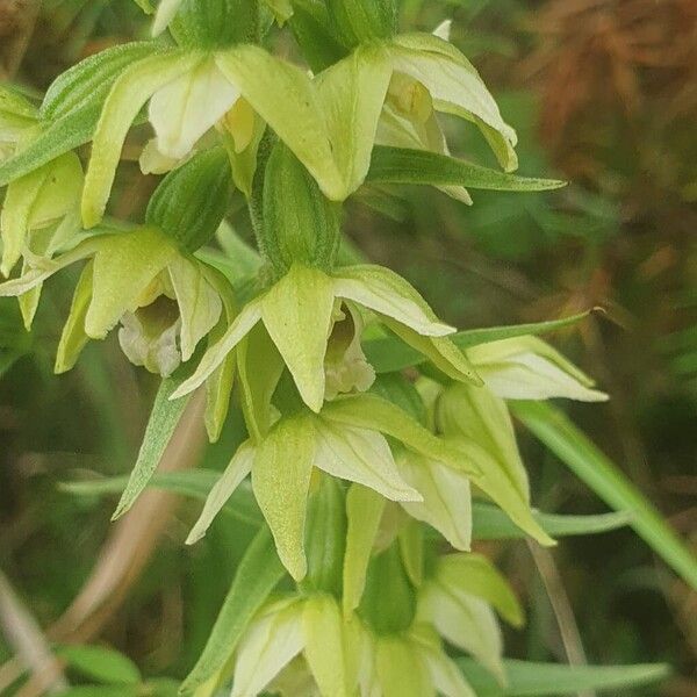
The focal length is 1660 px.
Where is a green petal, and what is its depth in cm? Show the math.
Location: (122, 122)
Edges: (83, 220), (162, 55)
Apparent size = sqrt((162 - 83)^2 + (220 - 55)^2) = 183 px
Actual size ≈ 1.5 cm
Depth = focal length * actual size / apparent size = 1660 * 1.5 / 183 = 13.6 cm
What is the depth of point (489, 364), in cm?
17.9
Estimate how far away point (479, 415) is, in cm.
17.4
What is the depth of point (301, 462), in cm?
15.0
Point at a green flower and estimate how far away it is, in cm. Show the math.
Location: (327, 336)
Edges: (203, 357), (450, 327)
Apparent size = sqrt((450 - 203)^2 + (357 - 327)^2) = 249 px
Actual size ≈ 2.2 cm
Depth = focal length * actual size / apparent size = 1660 * 2.2 / 249 = 14.7 cm
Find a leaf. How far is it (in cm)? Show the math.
Location: (464, 339)
Edges: (368, 358), (589, 314)
Apparent size = sqrt((589 - 368)^2 + (358 - 314)^2) = 225 px
Actual size ≈ 2.3 cm
Depth = focal length * actual size / apparent size = 1660 * 2.3 / 225 = 17.0 cm
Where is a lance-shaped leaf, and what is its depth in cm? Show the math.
Location: (560, 677)
Edges: (469, 680), (669, 673)
Apparent size = sqrt((669 - 469)^2 + (680 - 673)^2) = 200 px
Actual size ≈ 2.3 cm
Depth = focal length * actual size / apparent size = 1660 * 2.3 / 200 = 19.1 cm
